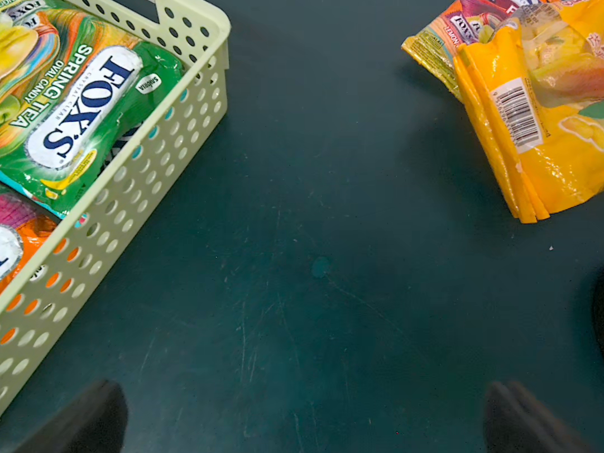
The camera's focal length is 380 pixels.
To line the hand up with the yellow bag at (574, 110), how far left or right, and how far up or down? Right 0.205 metres, then up 0.012 metres.
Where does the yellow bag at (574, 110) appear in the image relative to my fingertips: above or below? Above.
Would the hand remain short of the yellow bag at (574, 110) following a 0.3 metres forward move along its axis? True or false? False.
